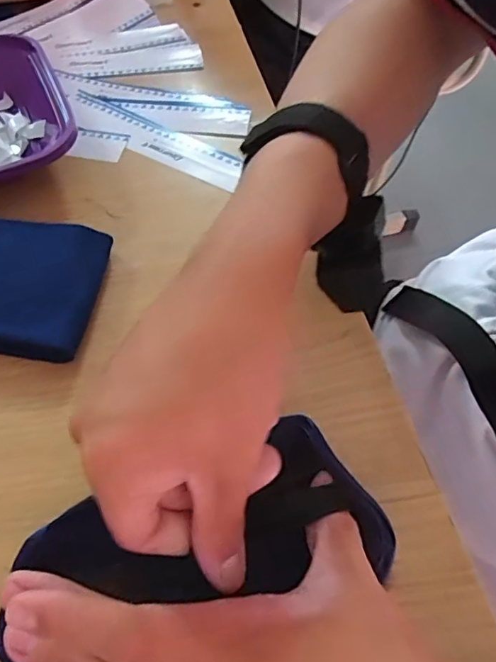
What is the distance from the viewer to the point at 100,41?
0.48 m

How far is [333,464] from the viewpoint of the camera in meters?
0.27

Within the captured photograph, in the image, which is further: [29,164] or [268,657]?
[29,164]

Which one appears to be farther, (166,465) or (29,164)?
(29,164)

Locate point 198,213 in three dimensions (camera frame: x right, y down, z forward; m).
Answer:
(-0.039, -0.087, 0.367)

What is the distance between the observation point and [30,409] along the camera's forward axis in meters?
0.28

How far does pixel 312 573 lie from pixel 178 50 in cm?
45.7

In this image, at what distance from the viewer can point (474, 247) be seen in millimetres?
517

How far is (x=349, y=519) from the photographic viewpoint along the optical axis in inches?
9.99

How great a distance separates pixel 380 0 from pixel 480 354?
9.66 inches

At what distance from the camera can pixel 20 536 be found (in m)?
0.25

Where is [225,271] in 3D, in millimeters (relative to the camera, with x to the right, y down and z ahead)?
(-11, -25, 208)

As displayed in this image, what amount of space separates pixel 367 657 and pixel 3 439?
0.629 ft

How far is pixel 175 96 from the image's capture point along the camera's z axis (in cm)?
44.4

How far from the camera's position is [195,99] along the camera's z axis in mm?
442

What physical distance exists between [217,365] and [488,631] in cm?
16.6

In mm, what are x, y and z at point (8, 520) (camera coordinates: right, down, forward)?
(-120, 92, 251)

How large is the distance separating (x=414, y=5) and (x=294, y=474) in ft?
0.89

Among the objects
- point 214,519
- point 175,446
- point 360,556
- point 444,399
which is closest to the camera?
point 175,446

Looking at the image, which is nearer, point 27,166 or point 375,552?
point 375,552

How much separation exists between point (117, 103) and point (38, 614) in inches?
15.52

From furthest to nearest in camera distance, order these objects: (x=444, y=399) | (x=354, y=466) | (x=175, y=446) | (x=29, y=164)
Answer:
(x=444, y=399) → (x=29, y=164) → (x=354, y=466) → (x=175, y=446)

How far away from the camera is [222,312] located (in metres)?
0.20
